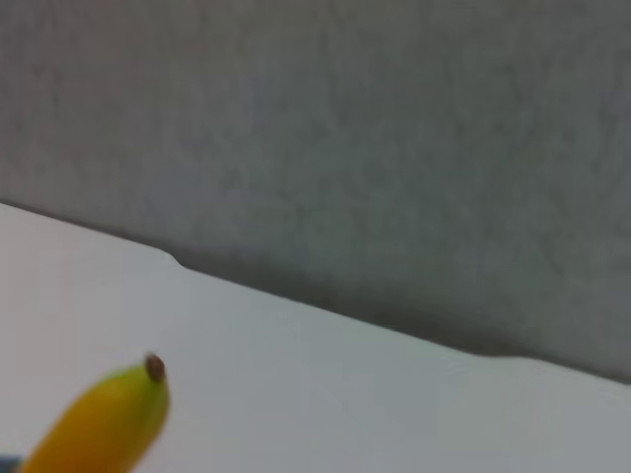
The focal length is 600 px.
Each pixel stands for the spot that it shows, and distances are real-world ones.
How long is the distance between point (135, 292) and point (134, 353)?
0.102 meters

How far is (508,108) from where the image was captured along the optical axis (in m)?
0.485

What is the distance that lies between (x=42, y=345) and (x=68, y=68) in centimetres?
30.5

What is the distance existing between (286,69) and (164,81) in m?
0.137

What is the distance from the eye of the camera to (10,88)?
2.232ft

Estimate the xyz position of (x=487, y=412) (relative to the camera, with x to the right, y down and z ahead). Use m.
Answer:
(0.133, 0.141, 0.484)

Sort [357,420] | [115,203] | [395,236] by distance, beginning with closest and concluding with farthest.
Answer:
[357,420] → [395,236] → [115,203]

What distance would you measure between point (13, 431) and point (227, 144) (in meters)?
0.318

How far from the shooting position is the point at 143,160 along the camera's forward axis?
654 mm

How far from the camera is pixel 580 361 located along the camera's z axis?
0.562m

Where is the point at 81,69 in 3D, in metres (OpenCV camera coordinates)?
(-0.252, -0.177, 0.632)

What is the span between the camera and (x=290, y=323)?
0.568m

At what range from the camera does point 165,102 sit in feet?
2.000

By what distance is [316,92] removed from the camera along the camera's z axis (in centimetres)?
54.0

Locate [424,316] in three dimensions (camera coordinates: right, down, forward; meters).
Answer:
(0.103, 0.080, 0.602)

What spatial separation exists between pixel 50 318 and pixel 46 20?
312 mm

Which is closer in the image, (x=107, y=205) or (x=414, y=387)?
(x=414, y=387)

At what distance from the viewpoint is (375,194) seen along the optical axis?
56.5cm

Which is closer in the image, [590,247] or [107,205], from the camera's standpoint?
[590,247]

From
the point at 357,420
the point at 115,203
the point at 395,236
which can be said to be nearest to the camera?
the point at 357,420

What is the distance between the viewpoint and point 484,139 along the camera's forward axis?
50.3 cm

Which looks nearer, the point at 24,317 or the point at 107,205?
the point at 24,317

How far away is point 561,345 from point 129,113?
490 millimetres
